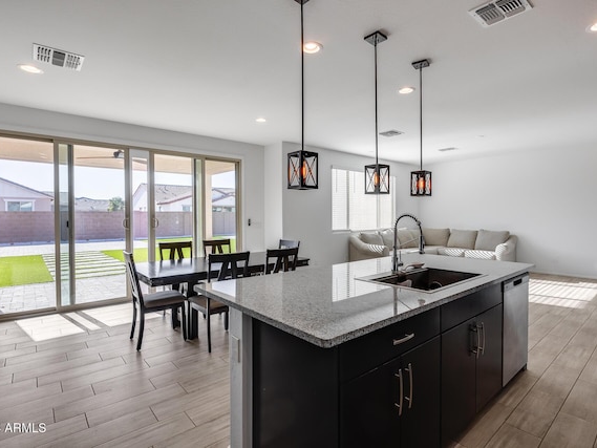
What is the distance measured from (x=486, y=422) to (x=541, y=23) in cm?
262

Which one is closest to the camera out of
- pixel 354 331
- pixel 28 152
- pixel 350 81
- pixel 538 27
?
pixel 354 331

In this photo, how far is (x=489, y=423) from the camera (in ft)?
6.78

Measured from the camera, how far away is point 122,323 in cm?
398

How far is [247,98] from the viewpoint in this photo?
12.4 feet

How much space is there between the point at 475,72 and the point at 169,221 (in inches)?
177

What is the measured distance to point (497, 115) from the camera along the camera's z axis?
14.6ft

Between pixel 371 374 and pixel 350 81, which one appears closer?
pixel 371 374

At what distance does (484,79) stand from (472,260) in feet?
5.70

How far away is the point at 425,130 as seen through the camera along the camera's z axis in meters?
5.19

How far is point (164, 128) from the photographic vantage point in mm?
5149

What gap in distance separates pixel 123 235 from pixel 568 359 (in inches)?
211

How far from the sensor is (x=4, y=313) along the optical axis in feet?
13.7

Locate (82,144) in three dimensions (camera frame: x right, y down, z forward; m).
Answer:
(-2.86, -1.06, 4.61)

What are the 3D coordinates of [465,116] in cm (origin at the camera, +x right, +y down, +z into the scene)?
(222, -142, 448)

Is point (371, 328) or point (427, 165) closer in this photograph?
point (371, 328)

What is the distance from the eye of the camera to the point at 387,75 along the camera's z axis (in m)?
3.13

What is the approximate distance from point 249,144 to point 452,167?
502 centimetres

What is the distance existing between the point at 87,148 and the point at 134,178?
26.9 inches

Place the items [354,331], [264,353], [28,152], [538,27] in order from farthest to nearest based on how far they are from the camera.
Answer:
[28,152] → [538,27] → [264,353] → [354,331]

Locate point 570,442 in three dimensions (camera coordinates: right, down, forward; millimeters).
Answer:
(1539, 1236, 1897)

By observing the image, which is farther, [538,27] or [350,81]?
[350,81]

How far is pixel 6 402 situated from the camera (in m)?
2.37
